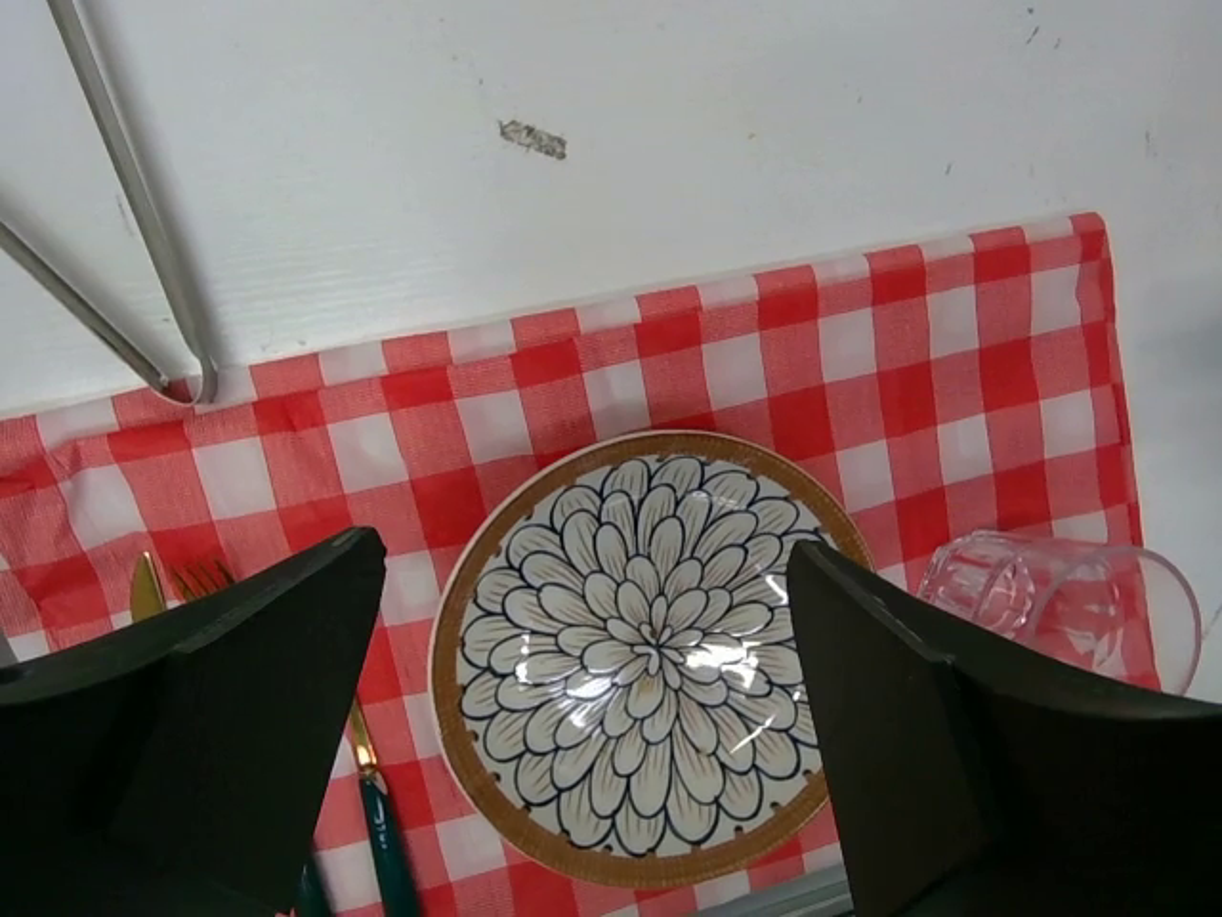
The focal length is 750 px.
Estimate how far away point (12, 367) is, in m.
0.305
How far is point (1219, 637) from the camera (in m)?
0.421
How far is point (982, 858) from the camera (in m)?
0.071
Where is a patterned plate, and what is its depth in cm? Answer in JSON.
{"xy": [625, 715], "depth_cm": 35.2}
